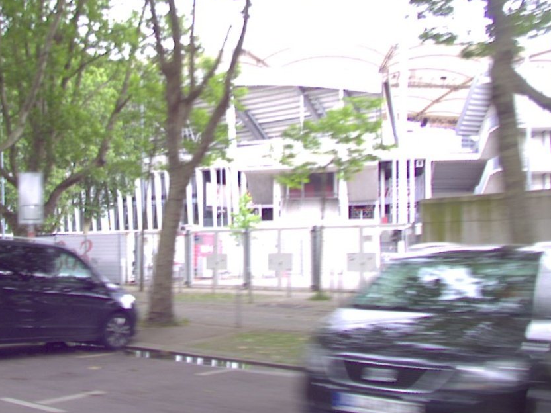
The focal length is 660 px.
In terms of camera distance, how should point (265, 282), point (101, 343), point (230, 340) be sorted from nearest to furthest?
point (101, 343)
point (230, 340)
point (265, 282)

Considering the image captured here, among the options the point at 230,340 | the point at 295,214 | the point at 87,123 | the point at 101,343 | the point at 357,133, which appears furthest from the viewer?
the point at 295,214

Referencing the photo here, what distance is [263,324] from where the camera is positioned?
47.9 ft

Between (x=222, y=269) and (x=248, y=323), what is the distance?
45.2 feet

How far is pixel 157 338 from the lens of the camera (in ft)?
40.8

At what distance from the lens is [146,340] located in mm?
12396

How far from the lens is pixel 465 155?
80937mm

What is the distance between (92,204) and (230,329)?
218 ft

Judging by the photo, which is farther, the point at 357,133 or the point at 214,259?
the point at 214,259

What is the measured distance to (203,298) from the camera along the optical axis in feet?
70.8

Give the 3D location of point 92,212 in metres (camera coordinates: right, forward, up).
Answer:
(-21.45, 75.46, -0.59)

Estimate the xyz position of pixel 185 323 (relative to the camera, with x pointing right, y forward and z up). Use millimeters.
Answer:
(-1912, 13820, -2417)

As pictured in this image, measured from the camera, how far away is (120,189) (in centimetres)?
7540

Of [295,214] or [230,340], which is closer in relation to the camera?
[230,340]

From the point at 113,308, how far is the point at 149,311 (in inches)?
88.8

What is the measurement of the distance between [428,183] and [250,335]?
70.9 meters

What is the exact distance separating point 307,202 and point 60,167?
54536 mm

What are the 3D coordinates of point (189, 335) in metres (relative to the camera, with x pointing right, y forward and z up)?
(-1.66, 12.72, -2.45)

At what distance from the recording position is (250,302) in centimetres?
2004

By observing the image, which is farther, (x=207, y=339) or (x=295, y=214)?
(x=295, y=214)

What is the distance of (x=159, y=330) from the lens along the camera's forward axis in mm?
13233

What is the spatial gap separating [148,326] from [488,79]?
25.5ft

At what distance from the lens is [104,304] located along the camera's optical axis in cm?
1127
